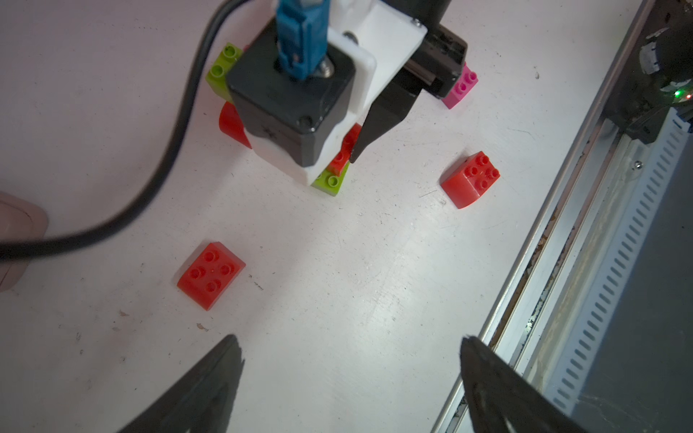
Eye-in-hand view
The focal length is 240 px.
**what side of the lime green brick at (222, 62) is the gripper on, horizontally speaking, in this image?
(A) right
(B) left**
A

**Estimate from the photo: is the red rounded lego brick at (229, 119) within 40 centimeters of the gripper's fingertips in a straight line?
(A) No
(B) Yes**
B

